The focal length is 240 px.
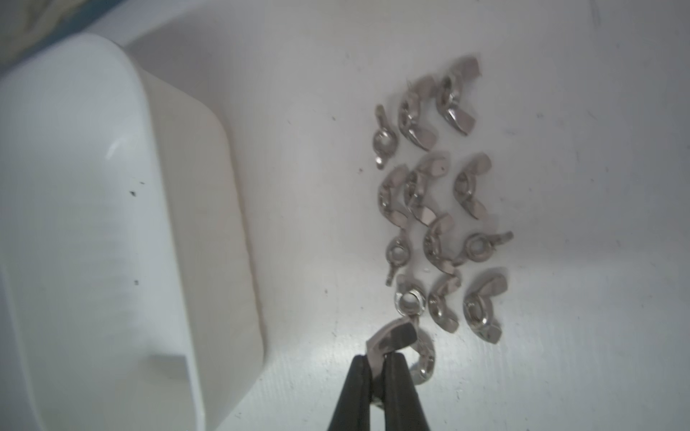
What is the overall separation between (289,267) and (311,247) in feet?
0.074

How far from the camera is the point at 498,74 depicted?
136 mm

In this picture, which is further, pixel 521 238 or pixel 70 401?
pixel 70 401

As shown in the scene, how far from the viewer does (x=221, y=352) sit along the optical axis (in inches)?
5.61

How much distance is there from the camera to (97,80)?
0.162 m

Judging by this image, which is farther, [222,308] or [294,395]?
[294,395]

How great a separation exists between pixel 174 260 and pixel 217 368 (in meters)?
0.064

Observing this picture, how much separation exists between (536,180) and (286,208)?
0.156 m

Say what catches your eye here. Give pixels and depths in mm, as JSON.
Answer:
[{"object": "wing nut", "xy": [391, 337], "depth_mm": 98}]

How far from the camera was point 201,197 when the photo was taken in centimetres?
14.5

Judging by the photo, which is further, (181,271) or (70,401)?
(70,401)

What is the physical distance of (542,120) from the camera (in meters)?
0.132

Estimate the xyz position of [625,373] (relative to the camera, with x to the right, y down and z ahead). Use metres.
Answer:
(0.147, 0.076, 0.129)

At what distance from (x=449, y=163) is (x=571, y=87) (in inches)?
2.75

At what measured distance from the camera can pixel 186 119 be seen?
0.466 ft

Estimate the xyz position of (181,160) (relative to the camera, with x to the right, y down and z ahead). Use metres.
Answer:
(-0.095, -0.032, 0.134)

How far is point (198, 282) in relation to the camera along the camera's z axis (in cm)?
13.3

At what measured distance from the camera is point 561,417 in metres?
0.138
